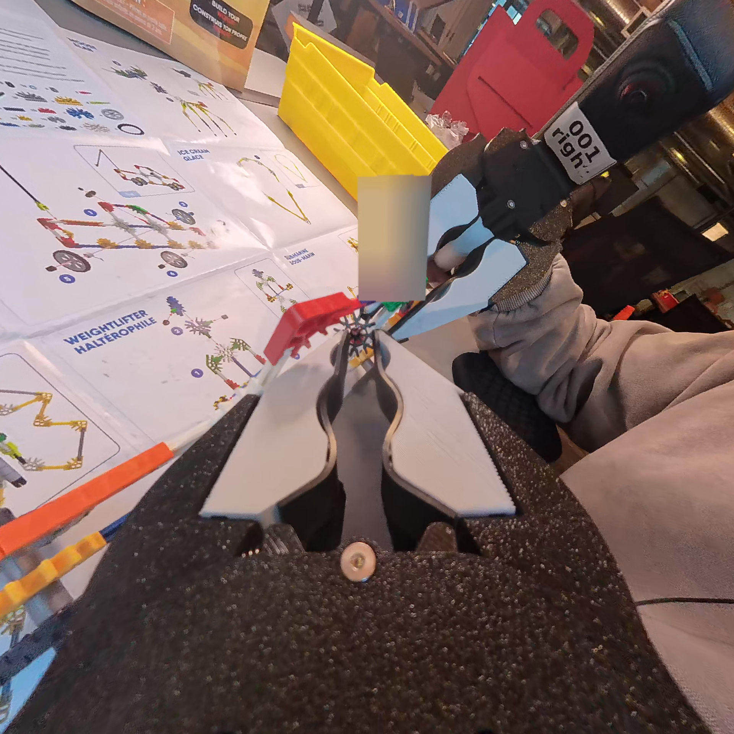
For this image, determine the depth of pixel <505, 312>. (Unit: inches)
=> 13 in from the camera.
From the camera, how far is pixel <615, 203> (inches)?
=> 157 in or so.
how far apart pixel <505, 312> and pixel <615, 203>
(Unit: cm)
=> roughly 519 cm
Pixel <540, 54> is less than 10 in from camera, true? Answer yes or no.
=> No
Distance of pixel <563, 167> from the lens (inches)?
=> Approximately 8 in.
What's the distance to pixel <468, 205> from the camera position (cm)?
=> It's 18 cm away.
